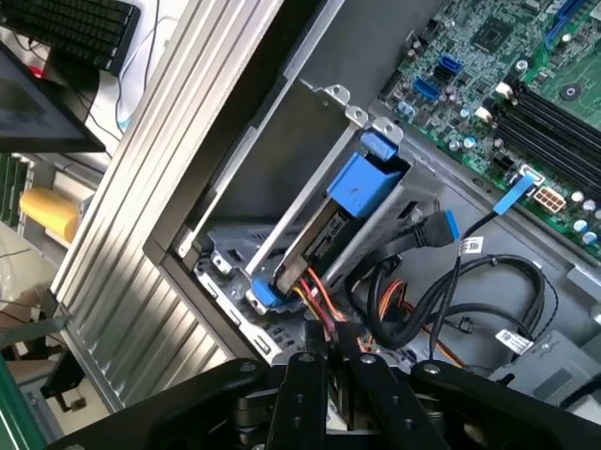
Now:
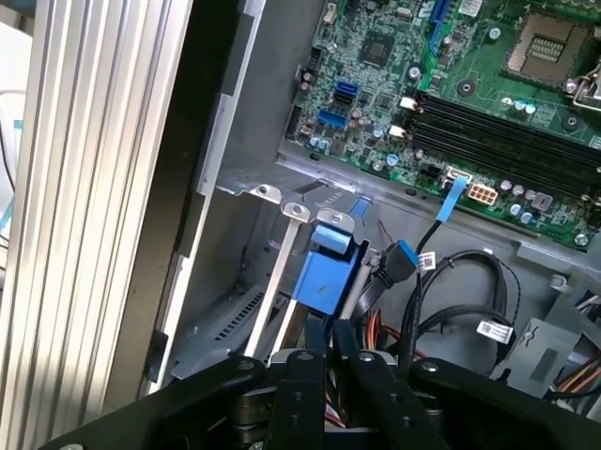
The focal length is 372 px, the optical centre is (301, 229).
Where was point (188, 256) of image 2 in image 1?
[256, 128]
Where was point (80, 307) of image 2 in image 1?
[156, 201]
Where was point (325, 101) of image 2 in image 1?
[425, 73]
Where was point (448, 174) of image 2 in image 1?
[520, 171]
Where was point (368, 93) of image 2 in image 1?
[469, 75]
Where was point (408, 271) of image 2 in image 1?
[445, 239]
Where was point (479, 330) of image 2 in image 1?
[498, 336]
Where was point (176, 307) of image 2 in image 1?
[232, 170]
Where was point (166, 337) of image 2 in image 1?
[215, 194]
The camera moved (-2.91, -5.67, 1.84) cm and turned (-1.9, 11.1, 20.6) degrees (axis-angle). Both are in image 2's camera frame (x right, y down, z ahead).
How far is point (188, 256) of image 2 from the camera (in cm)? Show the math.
Match in image 1: (256, 128)
Lens distortion: small
Without the rotation = (256, 128) rotated by (1.9, -11.1, -20.6) degrees = (143, 146)
Shift in y = 146 - 256 = -110 px
Pixels from centre = 146 - 229 = -83 px
Depth = (focal length × move down - pixels from centre × move ahead) / shift = (372 × (-5.67) - (-83) × 1.84) / (-110) = (-2109.24 - (-152.72)) / (-110) = -1956.52 / (-110) = 17.8 cm
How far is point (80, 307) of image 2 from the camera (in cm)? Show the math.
Match in image 1: (156, 201)
Lens distortion: small
Without the rotation = (156, 201) rotated by (1.9, -11.1, -20.6) degrees = (63, 257)
Shift in y = 257 - 307 = -50 px
Pixels from centre = 257 - 229 = 28 px
Depth = (focal length × move down - pixels from centre × move ahead) / shift = (372 × (-5.67) - 28 × 1.84) / (-50) = (-2109.24 - 51.52) / (-50) = -2160.76 / (-50) = 43.2 cm
